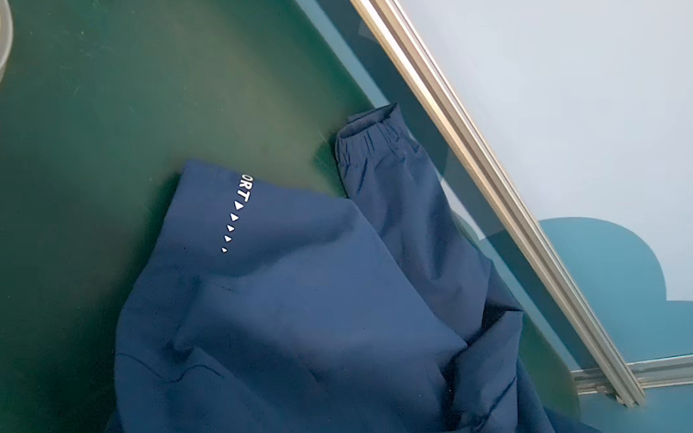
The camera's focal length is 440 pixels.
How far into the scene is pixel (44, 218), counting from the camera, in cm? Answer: About 22.1 centimeters.
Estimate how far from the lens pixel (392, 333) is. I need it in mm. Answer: 367 millimeters, roughly.
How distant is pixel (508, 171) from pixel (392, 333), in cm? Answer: It comes to 36.5 centimeters.
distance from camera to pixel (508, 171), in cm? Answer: Approximately 65.1 centimeters.
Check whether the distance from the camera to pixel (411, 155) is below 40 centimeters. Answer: No
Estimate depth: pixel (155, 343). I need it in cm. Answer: Maybe 22.5 centimeters.
